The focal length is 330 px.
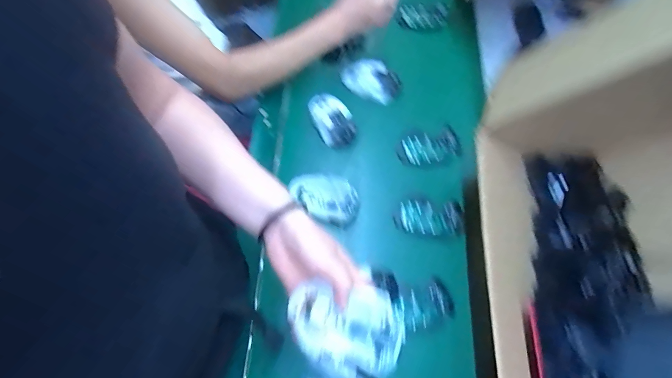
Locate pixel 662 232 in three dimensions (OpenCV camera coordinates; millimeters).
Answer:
(456, 61, 466)

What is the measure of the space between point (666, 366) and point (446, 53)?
64.6 cm

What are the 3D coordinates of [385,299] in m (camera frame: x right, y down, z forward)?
(0.050, 0.112, 0.337)

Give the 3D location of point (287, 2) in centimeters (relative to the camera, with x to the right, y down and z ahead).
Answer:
(-15.5, -59.0, 105.6)

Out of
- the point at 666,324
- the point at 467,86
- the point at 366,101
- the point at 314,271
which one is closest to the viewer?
the point at 314,271

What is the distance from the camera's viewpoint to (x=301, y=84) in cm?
68.1

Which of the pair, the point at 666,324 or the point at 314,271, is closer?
the point at 314,271

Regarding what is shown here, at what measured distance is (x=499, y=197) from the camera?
0.546 meters

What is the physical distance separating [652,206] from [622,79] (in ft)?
0.710

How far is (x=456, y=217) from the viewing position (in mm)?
562

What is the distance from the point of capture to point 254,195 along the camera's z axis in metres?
0.341

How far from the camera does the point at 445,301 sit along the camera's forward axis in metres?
0.516

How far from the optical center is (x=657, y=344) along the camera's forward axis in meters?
0.429

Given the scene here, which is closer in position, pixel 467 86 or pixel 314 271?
pixel 314 271

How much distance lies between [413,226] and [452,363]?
210 millimetres

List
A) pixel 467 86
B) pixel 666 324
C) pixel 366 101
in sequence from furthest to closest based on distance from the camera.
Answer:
pixel 467 86, pixel 366 101, pixel 666 324

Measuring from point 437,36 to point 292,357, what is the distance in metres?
0.717

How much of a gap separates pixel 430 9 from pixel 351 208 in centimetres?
50.0

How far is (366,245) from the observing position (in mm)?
557

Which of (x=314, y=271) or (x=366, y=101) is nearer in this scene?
(x=314, y=271)

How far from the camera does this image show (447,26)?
73.8cm

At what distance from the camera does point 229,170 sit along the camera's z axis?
34.8 cm

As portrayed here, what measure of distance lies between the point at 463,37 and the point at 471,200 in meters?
0.372
